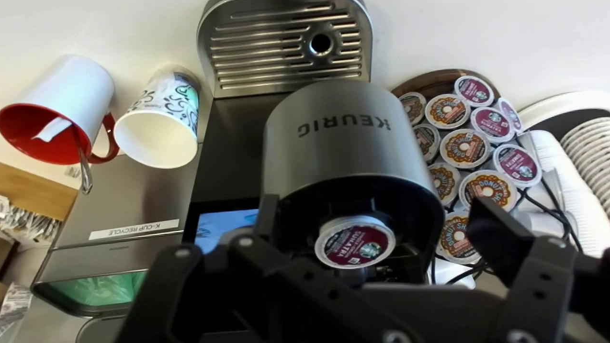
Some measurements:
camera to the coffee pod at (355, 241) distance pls 0.216 m
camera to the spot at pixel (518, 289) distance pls 0.086 m
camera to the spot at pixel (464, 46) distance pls 0.442 m
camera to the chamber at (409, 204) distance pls 0.210 m
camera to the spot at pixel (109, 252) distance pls 0.429 m
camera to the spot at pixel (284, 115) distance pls 0.238 m
